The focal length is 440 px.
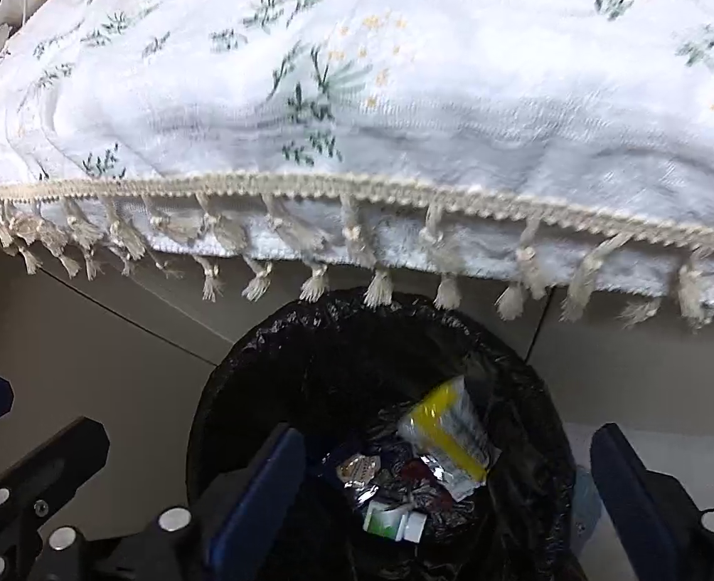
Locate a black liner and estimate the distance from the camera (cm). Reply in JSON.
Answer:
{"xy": [242, 381], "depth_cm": 33.4}

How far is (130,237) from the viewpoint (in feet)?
0.65

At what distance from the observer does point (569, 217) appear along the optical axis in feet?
0.39

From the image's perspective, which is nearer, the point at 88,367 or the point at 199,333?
the point at 88,367

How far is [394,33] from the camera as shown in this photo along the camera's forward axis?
0.11 metres

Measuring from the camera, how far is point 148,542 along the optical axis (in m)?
0.07

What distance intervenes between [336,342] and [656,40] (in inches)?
11.39

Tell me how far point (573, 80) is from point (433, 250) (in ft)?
0.25

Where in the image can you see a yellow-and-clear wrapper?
[452,435]

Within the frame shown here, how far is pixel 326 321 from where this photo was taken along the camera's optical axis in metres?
0.31

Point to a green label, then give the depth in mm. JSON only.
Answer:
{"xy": [395, 522], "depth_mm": 456}

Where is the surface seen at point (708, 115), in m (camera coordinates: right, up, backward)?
(0.088, 0.049, -0.080)

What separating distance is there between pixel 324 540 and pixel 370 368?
19.0 cm

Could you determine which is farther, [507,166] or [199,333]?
[199,333]

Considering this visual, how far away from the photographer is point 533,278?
14.8 cm

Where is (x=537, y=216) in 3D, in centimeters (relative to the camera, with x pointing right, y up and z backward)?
(5.4, 2.3, -12.4)

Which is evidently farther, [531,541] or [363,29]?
[531,541]

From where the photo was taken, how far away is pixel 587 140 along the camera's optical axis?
0.322 ft

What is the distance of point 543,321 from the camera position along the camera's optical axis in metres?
0.29

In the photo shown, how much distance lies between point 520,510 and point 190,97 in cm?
32.9
